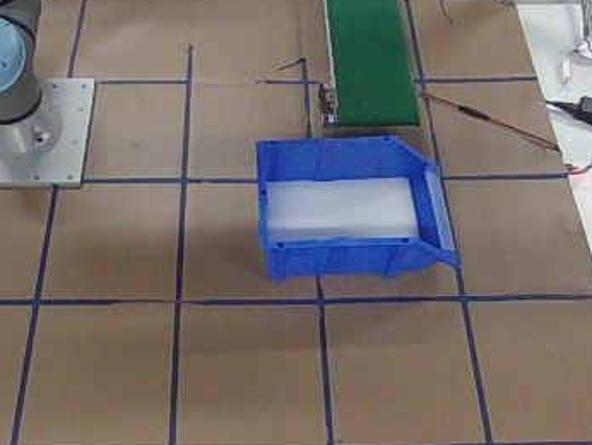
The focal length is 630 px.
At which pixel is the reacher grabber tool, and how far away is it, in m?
(587, 48), 1.425 m
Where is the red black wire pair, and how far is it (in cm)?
(469, 112), 125.4 cm
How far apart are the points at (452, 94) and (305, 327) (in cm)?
58.3
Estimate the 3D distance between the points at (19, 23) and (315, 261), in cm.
64.9
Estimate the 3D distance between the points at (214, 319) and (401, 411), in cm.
32.7
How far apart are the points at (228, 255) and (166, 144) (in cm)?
26.9
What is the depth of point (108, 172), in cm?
119.3
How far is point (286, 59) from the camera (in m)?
1.325
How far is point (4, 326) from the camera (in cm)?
104.4
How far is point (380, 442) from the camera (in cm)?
95.1
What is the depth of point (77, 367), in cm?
101.1
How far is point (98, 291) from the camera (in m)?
1.073
